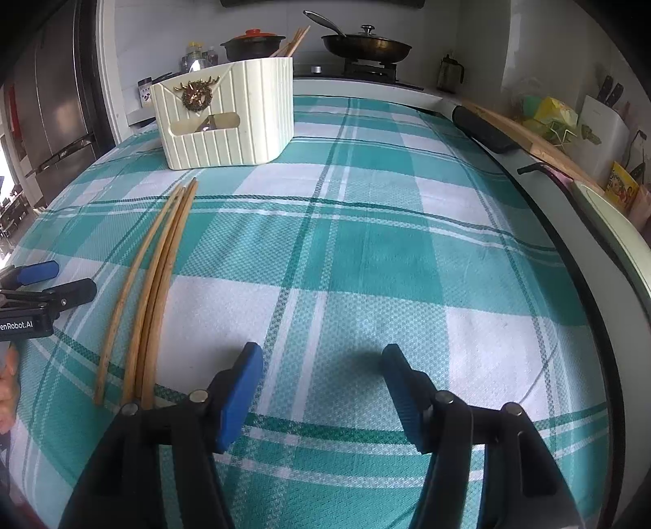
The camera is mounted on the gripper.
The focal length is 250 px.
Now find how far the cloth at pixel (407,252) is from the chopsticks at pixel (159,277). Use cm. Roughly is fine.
17

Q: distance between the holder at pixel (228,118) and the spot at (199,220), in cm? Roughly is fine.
12

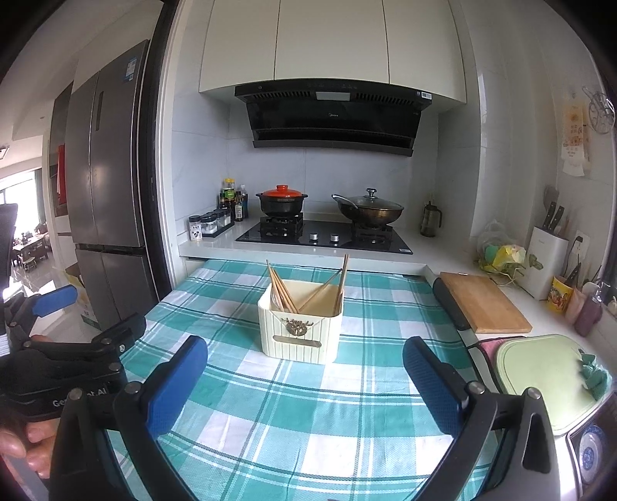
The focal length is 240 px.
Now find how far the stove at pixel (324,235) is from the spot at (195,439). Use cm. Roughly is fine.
95

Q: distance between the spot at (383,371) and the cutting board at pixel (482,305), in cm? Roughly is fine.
35

